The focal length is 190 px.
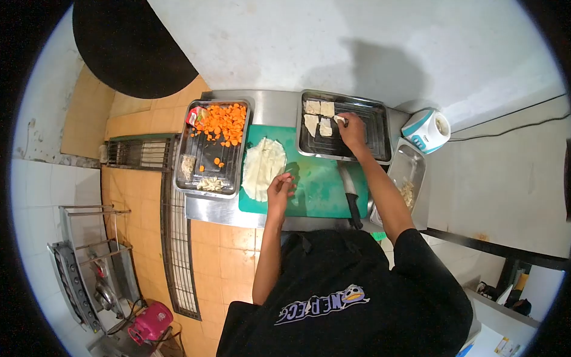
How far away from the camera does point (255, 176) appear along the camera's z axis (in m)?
0.601

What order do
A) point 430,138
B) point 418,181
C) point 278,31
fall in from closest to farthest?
point 278,31 < point 430,138 < point 418,181

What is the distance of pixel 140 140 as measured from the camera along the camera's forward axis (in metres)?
1.292

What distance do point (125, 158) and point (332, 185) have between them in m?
1.926

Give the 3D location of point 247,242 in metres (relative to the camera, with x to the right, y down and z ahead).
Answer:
(-0.282, 0.466, 1.286)

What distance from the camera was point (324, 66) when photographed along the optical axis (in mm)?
457

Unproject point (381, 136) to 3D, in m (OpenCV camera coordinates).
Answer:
(0.350, -0.156, 0.605)

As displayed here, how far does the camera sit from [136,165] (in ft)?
4.444

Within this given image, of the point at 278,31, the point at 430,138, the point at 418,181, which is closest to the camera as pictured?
the point at 278,31

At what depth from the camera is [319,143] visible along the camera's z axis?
0.610 metres

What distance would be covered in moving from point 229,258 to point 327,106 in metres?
1.300

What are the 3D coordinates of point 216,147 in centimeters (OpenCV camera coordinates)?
(-24.8, -11.3, 63.2)

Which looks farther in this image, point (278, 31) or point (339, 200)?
point (339, 200)

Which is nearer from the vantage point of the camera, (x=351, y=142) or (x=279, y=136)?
(x=351, y=142)

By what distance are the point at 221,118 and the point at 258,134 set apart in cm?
15.8

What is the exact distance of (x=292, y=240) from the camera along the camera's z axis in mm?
573

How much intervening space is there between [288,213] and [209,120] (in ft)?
1.455

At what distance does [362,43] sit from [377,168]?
13.25 inches

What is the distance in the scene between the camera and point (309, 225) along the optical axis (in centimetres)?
120.6

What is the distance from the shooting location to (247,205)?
1.973ft

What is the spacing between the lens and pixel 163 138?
1.335 meters

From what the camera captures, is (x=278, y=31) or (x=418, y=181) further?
(x=418, y=181)

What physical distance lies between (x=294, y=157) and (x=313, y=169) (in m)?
0.073
